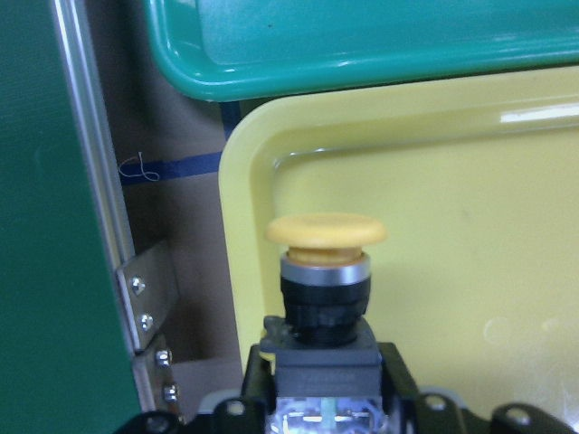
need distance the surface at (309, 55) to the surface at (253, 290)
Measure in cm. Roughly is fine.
About 12 cm
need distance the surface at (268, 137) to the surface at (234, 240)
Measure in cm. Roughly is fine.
About 5 cm
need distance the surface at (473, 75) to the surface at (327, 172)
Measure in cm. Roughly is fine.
About 8 cm
